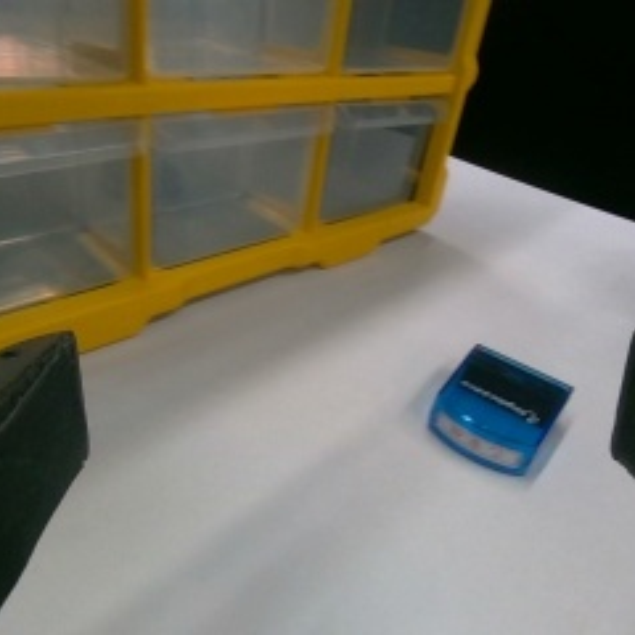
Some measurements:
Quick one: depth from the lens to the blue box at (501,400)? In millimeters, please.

Roughly 253 mm

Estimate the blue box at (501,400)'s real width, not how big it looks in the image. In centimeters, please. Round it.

Roughly 5 cm

